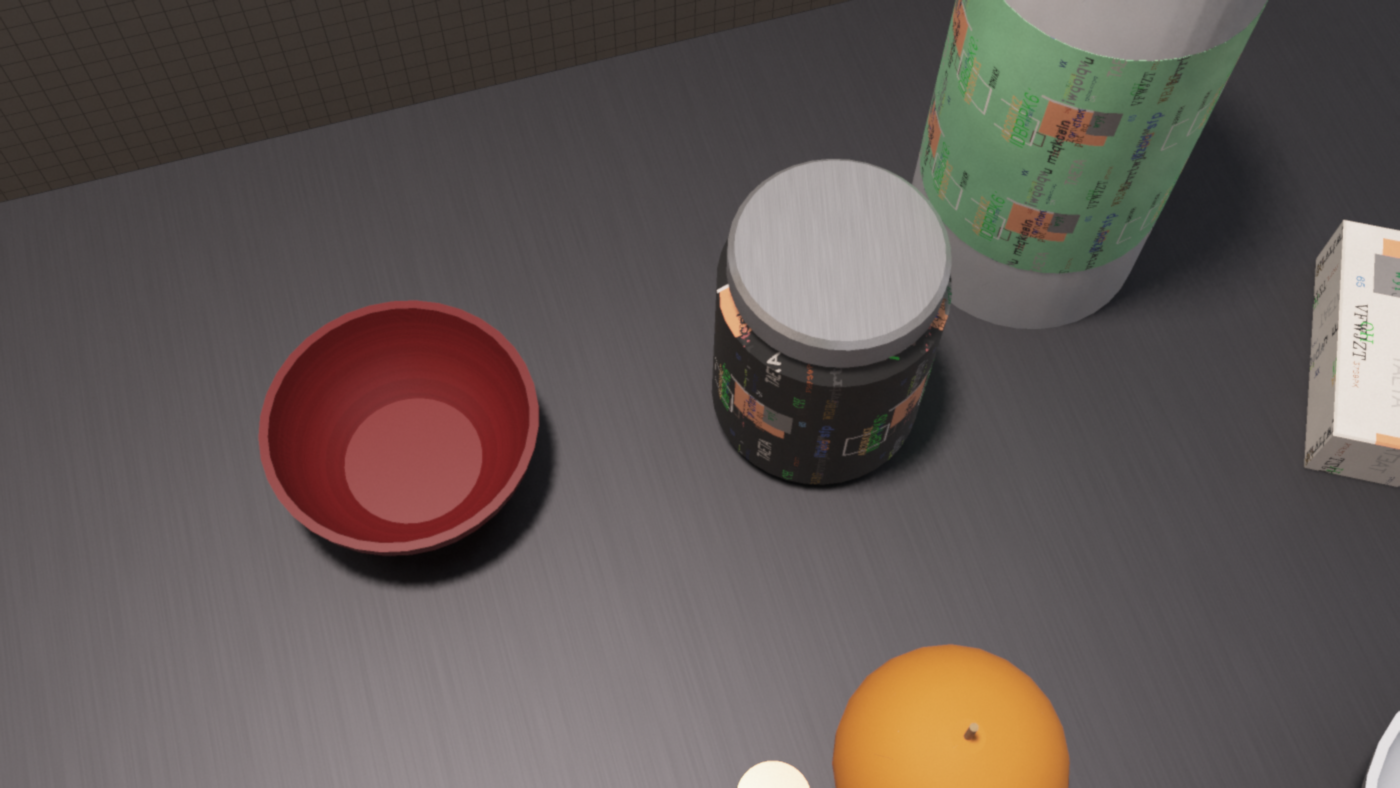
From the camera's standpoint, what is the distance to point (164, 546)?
1.736 feet

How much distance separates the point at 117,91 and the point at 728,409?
52.8 cm

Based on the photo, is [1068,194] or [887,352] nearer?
[887,352]

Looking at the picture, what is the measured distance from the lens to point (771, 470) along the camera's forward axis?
53.5 centimetres

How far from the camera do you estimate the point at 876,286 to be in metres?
0.462

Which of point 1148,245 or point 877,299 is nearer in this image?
point 877,299

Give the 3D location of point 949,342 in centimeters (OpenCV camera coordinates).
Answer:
(9.2, -1.9, 56.9)

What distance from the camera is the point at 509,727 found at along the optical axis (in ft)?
1.649

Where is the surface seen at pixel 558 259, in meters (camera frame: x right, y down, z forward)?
(-0.053, -0.051, 0.582)

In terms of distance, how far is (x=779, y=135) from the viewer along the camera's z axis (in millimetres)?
609

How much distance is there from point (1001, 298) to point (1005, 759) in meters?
0.184

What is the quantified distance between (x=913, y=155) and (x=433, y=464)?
22.2cm

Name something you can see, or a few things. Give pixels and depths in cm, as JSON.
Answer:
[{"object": "jar", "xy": [828, 319], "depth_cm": 45.6}]

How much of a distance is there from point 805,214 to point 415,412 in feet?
0.541

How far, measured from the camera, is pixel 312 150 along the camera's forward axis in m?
0.603

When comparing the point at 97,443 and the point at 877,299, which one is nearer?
the point at 877,299

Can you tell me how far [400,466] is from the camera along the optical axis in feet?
1.769

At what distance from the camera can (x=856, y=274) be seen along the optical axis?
463 millimetres
